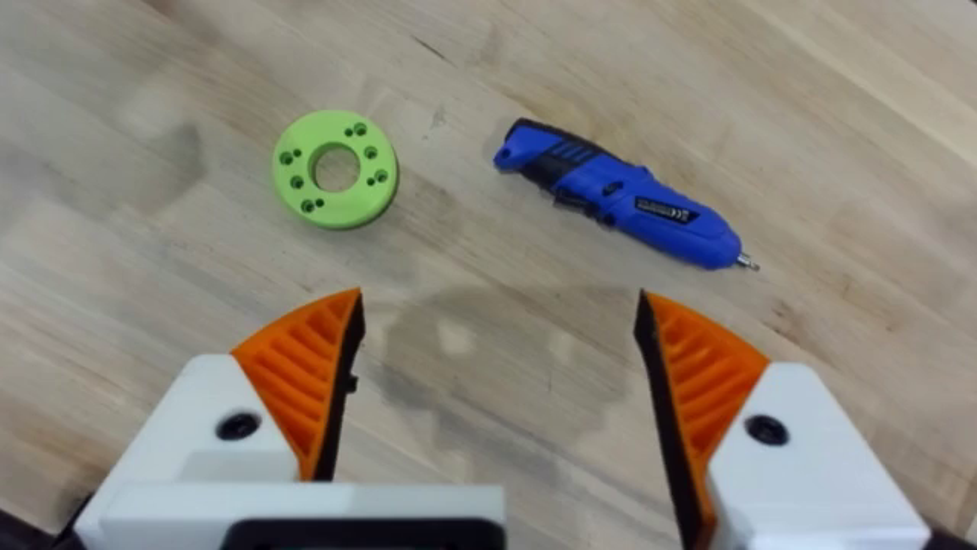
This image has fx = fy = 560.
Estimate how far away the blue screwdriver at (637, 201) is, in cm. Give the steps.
True size: about 20.5 cm
Edge pixels: (505, 138), (744, 253)
Size in the image = sqrt((744 - 505)^2 + (253 - 138)^2) = 265 px
Depth = focal length * true size / size in the image = 560 * 20.5 / 265 = 43.3 cm
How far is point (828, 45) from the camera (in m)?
0.47
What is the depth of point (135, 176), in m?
0.41
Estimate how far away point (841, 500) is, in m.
0.09
